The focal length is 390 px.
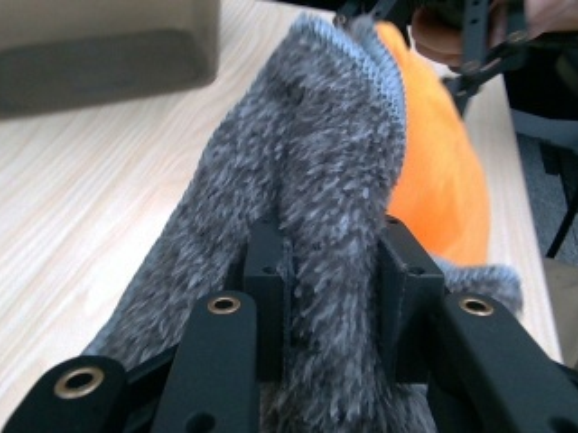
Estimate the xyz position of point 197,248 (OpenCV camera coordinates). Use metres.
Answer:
(-0.024, 0.008, 0.104)

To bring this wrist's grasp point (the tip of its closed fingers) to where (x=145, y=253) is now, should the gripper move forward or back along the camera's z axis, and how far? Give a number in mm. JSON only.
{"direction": "forward", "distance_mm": 120}

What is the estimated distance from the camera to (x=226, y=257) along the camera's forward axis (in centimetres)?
10.0

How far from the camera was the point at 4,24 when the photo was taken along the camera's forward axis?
257 millimetres

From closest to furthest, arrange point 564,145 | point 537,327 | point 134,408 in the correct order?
point 134,408, point 537,327, point 564,145

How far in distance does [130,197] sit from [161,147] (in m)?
0.053

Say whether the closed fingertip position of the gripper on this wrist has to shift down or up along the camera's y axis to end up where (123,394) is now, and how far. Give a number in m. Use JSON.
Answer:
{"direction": "down", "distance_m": 0.019}

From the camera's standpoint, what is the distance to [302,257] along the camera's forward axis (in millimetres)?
85

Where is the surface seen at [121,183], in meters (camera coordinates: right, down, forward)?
(-0.114, -0.023, 0.269)

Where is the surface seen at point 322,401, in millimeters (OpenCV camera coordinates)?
(6, 35, 74)

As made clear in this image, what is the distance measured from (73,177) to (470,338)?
27.7 cm

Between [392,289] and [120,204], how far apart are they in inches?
8.74

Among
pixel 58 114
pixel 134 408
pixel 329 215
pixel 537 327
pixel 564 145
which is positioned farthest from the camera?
pixel 564 145

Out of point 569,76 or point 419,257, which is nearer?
point 419,257

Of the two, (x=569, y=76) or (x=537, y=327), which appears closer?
(x=537, y=327)

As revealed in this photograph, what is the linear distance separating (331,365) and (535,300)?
208mm

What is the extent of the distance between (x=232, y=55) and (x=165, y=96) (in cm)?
9.4

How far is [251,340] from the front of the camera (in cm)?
6.2

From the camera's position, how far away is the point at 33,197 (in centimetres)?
25.6

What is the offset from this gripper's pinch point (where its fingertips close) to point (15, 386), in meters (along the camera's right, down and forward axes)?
(-0.137, 0.072, 0.067)

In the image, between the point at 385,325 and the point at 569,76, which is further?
the point at 569,76

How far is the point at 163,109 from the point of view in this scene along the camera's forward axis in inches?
12.86

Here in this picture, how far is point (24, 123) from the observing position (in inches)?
11.95

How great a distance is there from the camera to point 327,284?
8.0 cm

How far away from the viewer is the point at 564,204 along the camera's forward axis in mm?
1238

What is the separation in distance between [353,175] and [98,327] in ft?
0.567

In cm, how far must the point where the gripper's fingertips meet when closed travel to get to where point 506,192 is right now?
23.3
